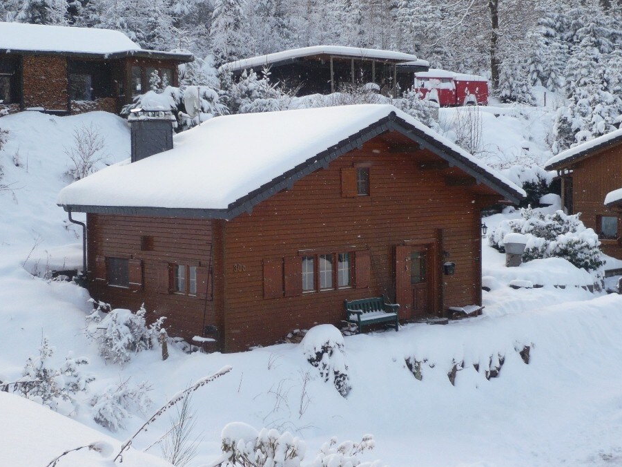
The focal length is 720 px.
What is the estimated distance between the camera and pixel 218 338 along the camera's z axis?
14.1 metres

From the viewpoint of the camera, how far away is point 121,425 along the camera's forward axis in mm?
10778

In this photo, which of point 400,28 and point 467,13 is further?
point 400,28

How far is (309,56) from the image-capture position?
34.6 metres

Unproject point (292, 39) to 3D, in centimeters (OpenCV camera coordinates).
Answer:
(-144, -1501, 5571)

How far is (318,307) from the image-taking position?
15610mm

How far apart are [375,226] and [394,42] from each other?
46.6 meters

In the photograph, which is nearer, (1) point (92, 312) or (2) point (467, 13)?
(1) point (92, 312)

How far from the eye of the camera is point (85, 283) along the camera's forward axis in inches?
704

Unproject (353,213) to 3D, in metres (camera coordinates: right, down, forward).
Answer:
(0.96, -0.46, 16.19)

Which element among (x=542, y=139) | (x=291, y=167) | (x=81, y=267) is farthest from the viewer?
(x=542, y=139)

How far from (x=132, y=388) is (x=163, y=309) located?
3468 millimetres

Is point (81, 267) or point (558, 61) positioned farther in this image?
point (558, 61)

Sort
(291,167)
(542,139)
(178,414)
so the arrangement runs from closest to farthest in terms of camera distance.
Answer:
1. (178,414)
2. (291,167)
3. (542,139)

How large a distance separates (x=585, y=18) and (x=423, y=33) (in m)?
11.6

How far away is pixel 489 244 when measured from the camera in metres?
26.4

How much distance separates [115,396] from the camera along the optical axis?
10.9m

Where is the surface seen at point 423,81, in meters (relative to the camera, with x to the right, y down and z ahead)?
(6.82, -9.18, 43.66)

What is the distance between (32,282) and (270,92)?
17599 millimetres

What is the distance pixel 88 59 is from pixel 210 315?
21255 millimetres

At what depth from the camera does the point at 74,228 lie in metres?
23.2

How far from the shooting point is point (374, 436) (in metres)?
12.6

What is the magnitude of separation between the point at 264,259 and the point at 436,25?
143 ft
